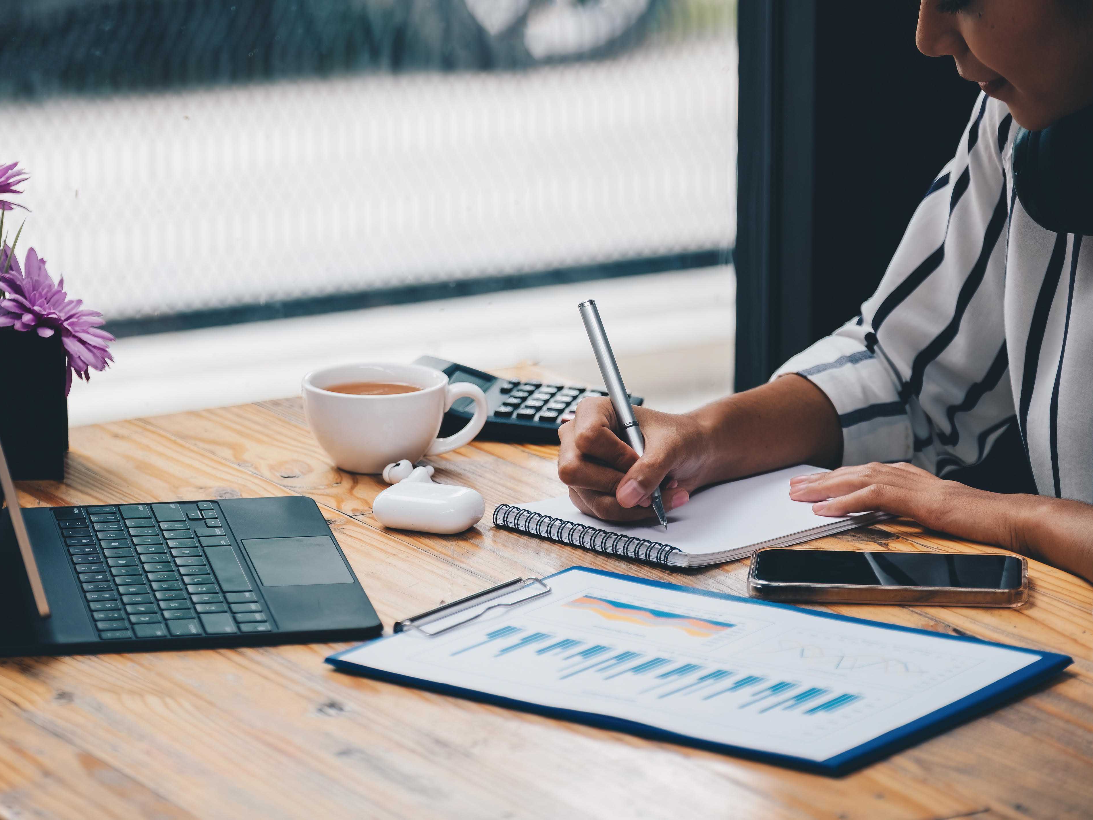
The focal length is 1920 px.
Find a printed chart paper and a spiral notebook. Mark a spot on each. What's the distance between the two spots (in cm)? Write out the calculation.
Printed chart paper: pixel (701, 663), depth ≈ 85.8 cm
Spiral notebook: pixel (691, 523), depth ≈ 104.6 cm
Offset across the image ≈ 5.6 cm
Depth offset = 104.6 - 85.8 = 18.8 cm
Total distance = sqrt(offset across the image^2 + depth offset^2) = sqrt(5.6^2 + 18.8^2) = 19.6 cm
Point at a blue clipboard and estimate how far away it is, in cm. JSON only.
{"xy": [782, 760], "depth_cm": 78.3}
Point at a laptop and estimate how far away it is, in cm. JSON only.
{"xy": [108, 542], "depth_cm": 100.4}
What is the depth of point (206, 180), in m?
1.534
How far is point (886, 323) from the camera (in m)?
1.265
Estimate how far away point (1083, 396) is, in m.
1.161
